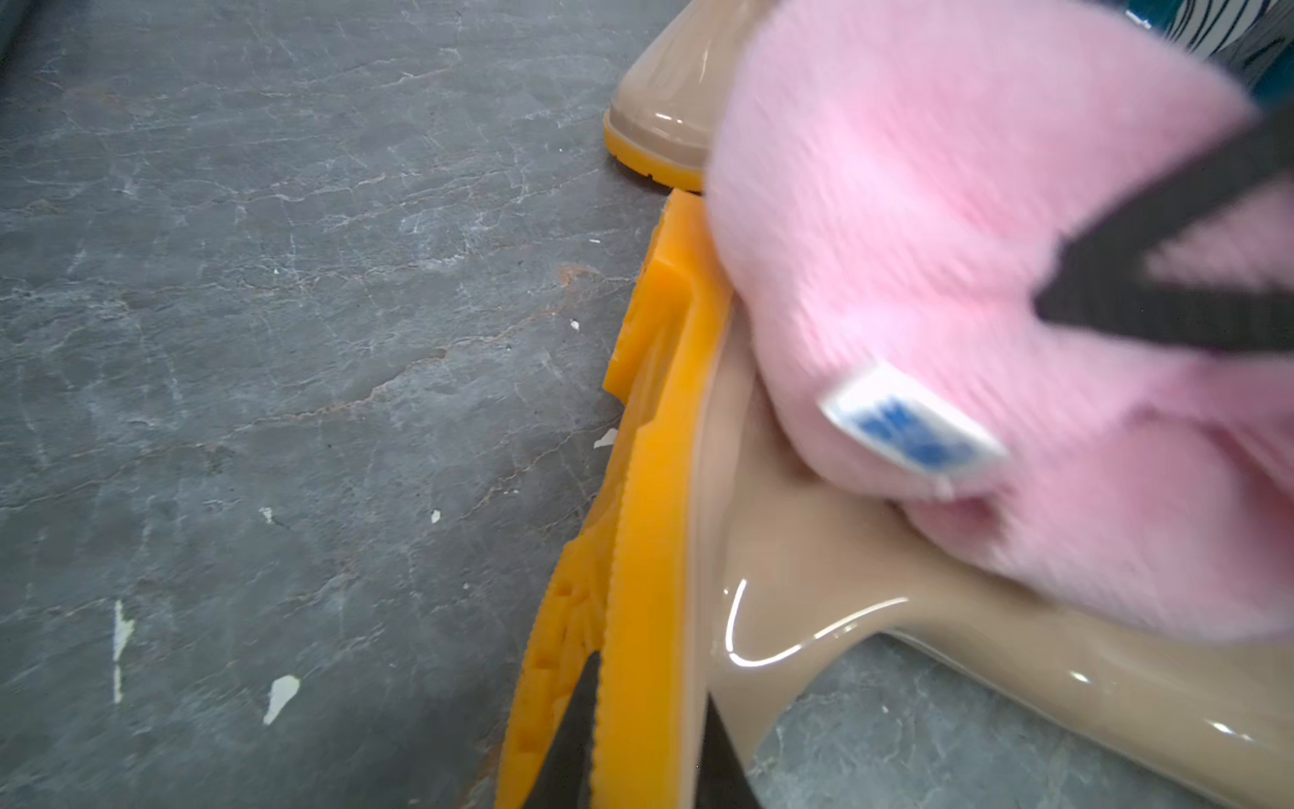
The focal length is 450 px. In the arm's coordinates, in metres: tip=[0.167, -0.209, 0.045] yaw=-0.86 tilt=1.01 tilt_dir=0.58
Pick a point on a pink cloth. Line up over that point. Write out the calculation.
Pink cloth: pixel (932, 133)
Where the gripper would land: (611, 673)
Offset right in the picture ≈ 0.041 m
Offset up in the picture ≈ 0.080 m
Picture right, in the arm's axes = (cos(yaw), sin(yaw)) = (cos(-0.86), sin(-0.86)) = (0.652, -0.758)
Picture up, in the arm's axes = (-sin(yaw), cos(yaw)) = (0.758, 0.652)
Move = offset right * picture right + offset up * picture up = 0.041 * (0.652, -0.758) + 0.080 * (0.758, 0.652) = (0.087, 0.021) m
New position = tip + move = (0.167, -0.209) + (0.087, 0.021) = (0.254, -0.188) m
Distance to move = sqrt(0.087^2 + 0.021^2) = 0.089 m
Lined up to begin with (within 0.02 m)? 0.089 >= 0.02, so no
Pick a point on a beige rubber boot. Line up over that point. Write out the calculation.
Beige rubber boot: pixel (671, 94)
Where the gripper would land: (611, 673)
Offset right in the picture ≈ 0.018 m
Offset up in the picture ≈ 0.240 m
Picture right, in the arm's axes = (cos(yaw), sin(yaw)) = (cos(-0.86), sin(-0.86)) = (0.652, -0.758)
Picture up, in the arm's axes = (-sin(yaw), cos(yaw)) = (0.758, 0.652)
Move = offset right * picture right + offset up * picture up = 0.018 * (0.652, -0.758) + 0.240 * (0.758, 0.652) = (0.194, 0.143) m
New position = tip + move = (0.167, -0.209) + (0.194, 0.143) = (0.361, -0.066) m
Distance to move = sqrt(0.194^2 + 0.143^2) = 0.241 m
Lined up to begin with (within 0.02 m)? 0.241 >= 0.02, so no
